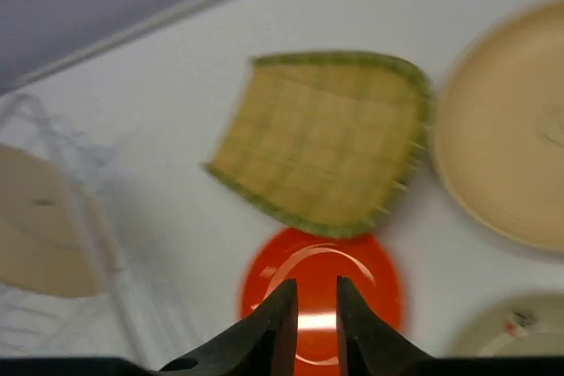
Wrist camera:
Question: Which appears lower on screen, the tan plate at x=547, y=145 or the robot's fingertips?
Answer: The robot's fingertips

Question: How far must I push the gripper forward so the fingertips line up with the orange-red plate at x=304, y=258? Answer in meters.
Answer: 0.133 meters

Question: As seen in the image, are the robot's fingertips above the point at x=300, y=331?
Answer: Yes

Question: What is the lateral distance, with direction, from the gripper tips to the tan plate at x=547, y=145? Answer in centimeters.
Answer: Right: 16.6 centimeters

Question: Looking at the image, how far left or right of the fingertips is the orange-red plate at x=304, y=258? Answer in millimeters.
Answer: Left: 17 millimeters

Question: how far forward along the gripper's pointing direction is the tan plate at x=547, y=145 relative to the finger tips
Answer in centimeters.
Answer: 16.2 centimeters

